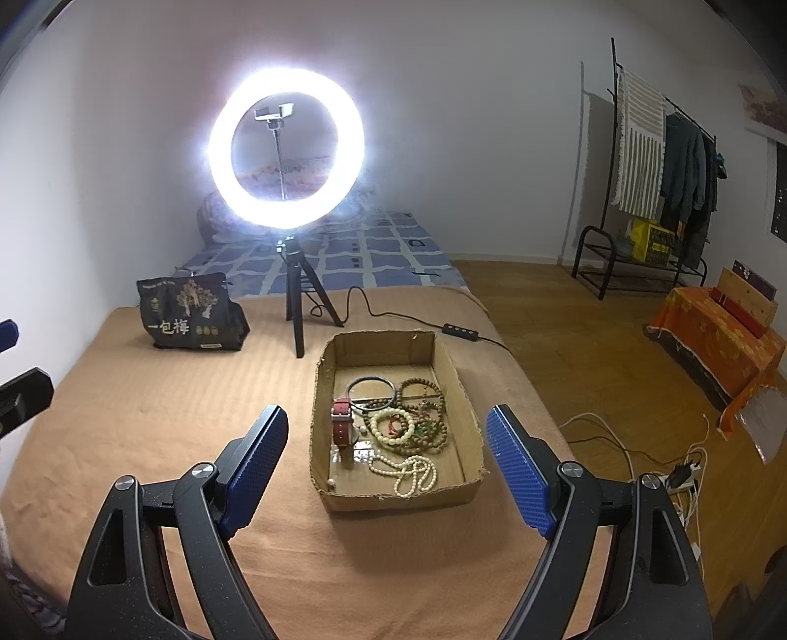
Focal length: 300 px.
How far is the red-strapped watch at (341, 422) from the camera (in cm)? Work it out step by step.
Physical size ≈ 5.6 cm
Edge pixels: (337, 398), (346, 446)
Apparent size = √((346 - 337)² + (446 - 398)²) = 49 px
Depth = focal length · physical size / apparent size = 300 · 5.6 / 49 = 34.3 cm
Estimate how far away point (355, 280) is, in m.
0.809
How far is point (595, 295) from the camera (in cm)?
151.5
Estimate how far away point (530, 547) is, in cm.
23.2
